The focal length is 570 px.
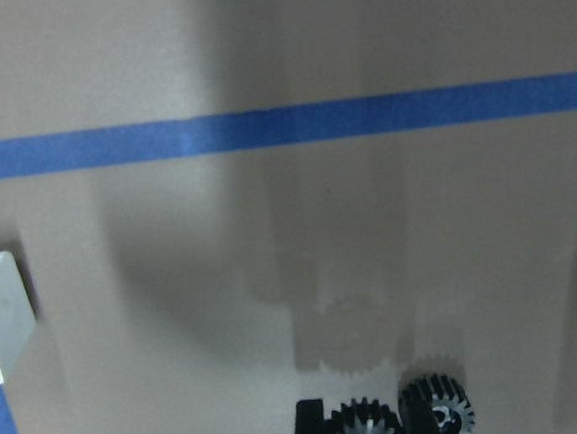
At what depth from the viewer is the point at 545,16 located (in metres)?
0.143

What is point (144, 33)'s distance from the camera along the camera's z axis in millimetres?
143

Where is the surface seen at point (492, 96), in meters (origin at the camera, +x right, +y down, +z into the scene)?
(0.054, -0.032, 0.148)

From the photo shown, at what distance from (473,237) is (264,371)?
7.4 cm

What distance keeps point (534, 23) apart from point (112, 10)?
0.345 feet

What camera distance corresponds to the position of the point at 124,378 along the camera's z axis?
0.172m

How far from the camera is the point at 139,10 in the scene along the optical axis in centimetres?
14.1

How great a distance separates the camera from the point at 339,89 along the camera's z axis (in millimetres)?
147

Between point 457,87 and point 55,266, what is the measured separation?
0.390ft

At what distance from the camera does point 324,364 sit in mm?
172

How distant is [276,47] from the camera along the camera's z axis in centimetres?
14.4

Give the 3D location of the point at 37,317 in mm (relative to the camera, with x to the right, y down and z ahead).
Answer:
(-71, 29, 165)

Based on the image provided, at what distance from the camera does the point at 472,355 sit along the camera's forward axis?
17.2 centimetres

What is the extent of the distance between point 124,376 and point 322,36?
0.113 m

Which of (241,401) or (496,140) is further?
(241,401)

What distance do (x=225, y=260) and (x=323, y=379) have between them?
0.160ft

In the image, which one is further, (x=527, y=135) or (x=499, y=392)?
(x=499, y=392)

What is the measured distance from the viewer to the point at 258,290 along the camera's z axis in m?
0.164

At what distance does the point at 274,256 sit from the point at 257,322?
2.1cm

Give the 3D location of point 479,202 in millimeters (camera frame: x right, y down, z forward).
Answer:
(53, -4, 157)
